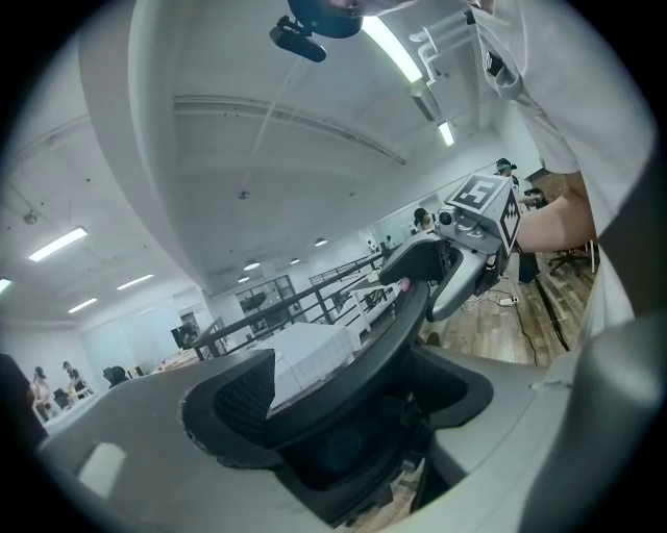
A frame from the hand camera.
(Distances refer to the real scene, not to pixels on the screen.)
Q1. The point at column 306, row 264 is how far from the point at column 431, row 155?
A1. 6.21 m.

Q2. distance camera the point at column 271, row 186
A2. 3.21 m.

Q3. Please determine how far apart the point at column 356, row 158 and the point at column 271, row 186 are.
A3. 2.21 m.

Q4. Looking at this photo, what's the depth of the point at column 228, row 213?
A4. 3.26 m.

Q5. Depth of the point at column 356, row 158 from the viewer?
A5. 3.49 m.

Q6. Could you estimate how far the point at column 306, row 264 is from the camera?
A6. 6.86 m.

